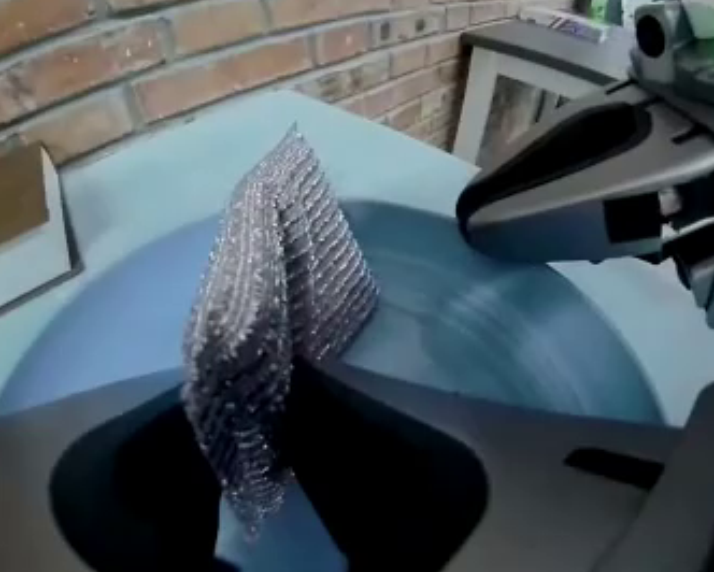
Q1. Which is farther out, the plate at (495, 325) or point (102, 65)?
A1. Point (102, 65)

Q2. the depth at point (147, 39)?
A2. 198 millimetres

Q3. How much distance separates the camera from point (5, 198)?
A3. 127 millimetres

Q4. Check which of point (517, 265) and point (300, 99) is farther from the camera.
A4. Point (300, 99)

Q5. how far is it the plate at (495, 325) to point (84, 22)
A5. 366 millimetres

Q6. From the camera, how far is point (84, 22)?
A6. 147 millimetres

